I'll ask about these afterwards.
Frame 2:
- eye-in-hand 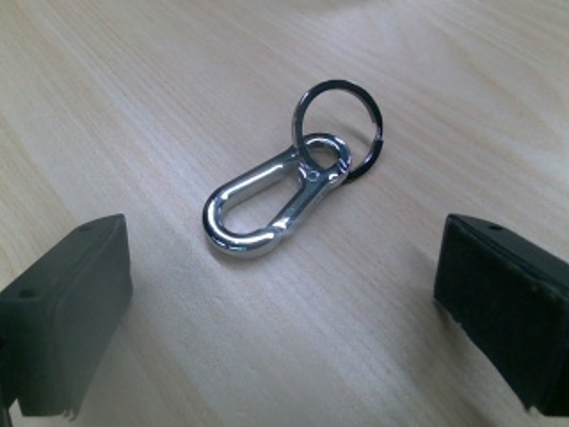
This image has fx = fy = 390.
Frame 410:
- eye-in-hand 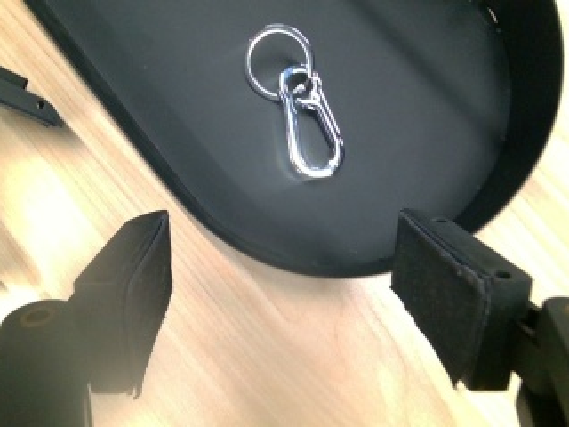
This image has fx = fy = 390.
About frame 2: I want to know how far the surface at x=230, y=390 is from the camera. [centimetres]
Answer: Around 9.0 centimetres.
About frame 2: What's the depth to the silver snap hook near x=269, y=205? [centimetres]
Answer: Around 11.5 centimetres.
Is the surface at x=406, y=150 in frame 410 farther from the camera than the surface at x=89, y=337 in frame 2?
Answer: Yes.
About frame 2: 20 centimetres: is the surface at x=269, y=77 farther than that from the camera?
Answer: No.
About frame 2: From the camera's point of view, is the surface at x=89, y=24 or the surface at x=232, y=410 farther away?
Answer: The surface at x=89, y=24.
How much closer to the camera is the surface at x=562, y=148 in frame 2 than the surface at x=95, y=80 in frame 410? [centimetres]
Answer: 3.8 centimetres.
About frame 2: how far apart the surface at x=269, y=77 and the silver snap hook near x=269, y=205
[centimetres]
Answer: Around 5.4 centimetres.
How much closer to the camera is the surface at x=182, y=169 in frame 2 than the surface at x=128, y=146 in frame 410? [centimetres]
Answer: 5.3 centimetres.
